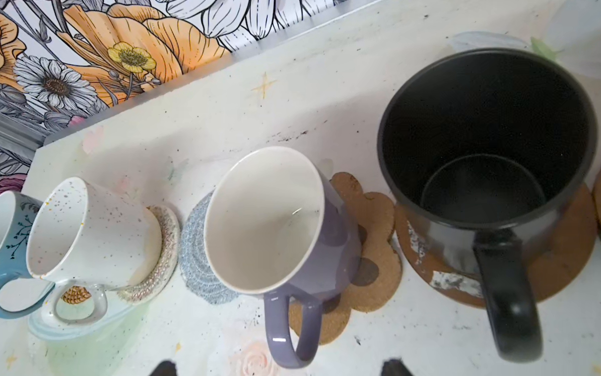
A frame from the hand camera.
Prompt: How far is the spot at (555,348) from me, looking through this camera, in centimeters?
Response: Depth: 19.7 centimetres.

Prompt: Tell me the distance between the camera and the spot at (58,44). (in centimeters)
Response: Depth: 45.8 centimetres.

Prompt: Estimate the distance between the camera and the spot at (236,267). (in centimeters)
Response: 22.0 centimetres.

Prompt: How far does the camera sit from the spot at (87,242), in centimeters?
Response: Looks like 27.8 centimetres.

